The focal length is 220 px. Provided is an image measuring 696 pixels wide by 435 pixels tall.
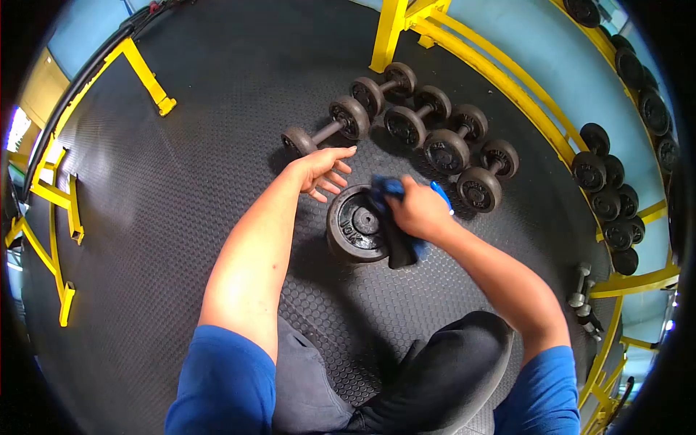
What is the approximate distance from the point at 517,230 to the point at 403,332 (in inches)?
21.80

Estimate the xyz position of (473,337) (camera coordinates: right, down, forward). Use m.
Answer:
(0.177, 0.176, 0.238)

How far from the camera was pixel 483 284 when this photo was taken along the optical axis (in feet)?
0.82

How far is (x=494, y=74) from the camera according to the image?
55.8cm

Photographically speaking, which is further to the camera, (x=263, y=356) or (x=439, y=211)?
(x=439, y=211)

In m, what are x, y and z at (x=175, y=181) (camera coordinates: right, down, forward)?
(-0.590, -0.104, 0.603)

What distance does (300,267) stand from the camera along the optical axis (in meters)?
0.57

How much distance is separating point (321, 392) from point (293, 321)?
32.7 cm

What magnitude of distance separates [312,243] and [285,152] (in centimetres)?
29.6

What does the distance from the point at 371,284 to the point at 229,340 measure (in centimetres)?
46.5

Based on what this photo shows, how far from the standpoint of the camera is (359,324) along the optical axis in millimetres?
536

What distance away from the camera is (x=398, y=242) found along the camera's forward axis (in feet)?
1.25

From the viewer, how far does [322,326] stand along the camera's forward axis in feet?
1.74

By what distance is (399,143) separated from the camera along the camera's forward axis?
2.299 ft

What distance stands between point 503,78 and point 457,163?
0.41 metres

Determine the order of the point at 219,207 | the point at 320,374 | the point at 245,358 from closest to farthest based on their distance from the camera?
the point at 245,358 → the point at 320,374 → the point at 219,207

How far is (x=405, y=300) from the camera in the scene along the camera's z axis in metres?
0.56

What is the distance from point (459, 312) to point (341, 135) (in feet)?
2.18

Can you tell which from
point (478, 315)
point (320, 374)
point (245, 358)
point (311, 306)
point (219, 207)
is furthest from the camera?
point (219, 207)

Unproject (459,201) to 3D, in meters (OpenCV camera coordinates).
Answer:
(0.361, -0.031, 0.650)

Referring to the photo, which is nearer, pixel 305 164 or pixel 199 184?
pixel 305 164

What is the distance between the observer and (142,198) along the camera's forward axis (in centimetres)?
57.3

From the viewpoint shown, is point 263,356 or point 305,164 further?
point 305,164
